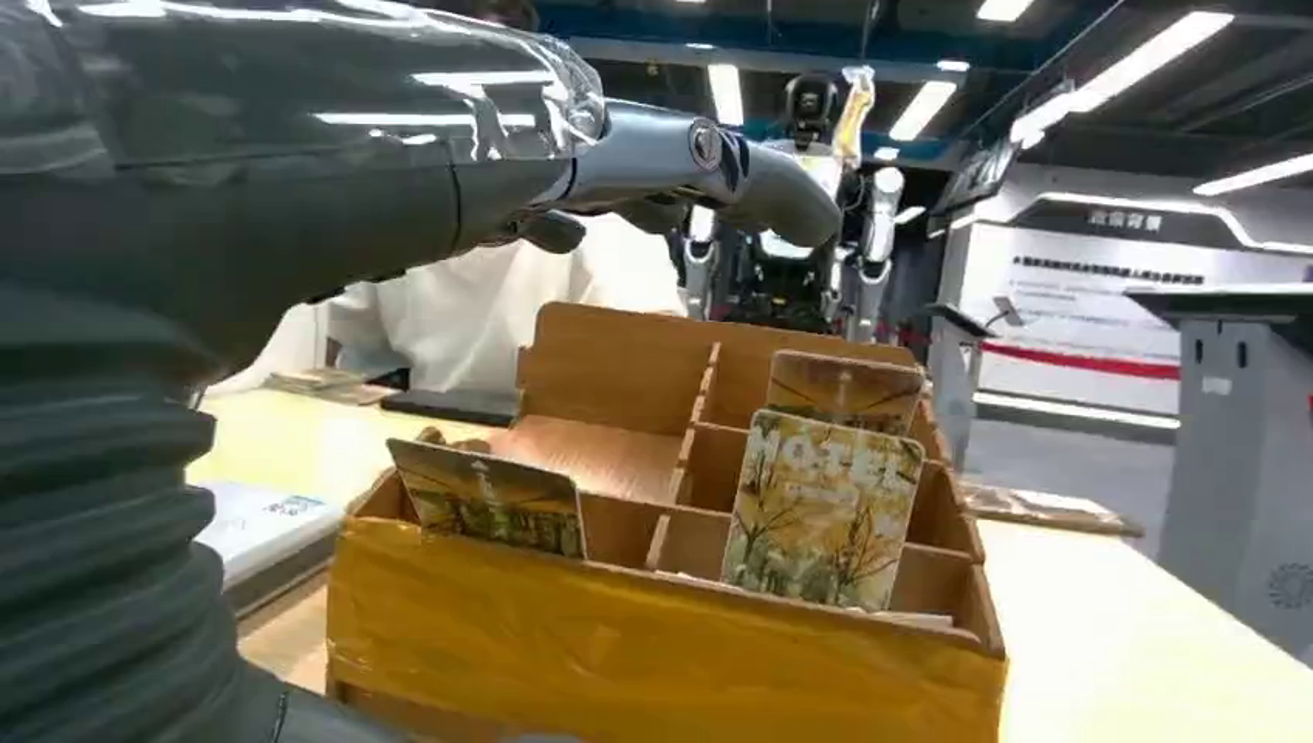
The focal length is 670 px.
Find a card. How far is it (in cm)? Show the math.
Position in the image: (821, 506)
Edges: (736, 495), (904, 530)
Size in the image = sqrt((904 - 736)^2 + (530 - 495)^2) = 172 px
Real size: about 5.3 cm
Depth = focal length * real size / size in the image = 670 * 5.3 / 172 = 20.6 cm
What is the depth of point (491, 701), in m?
0.201
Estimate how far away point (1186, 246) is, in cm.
502.6
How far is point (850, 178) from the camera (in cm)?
202.5
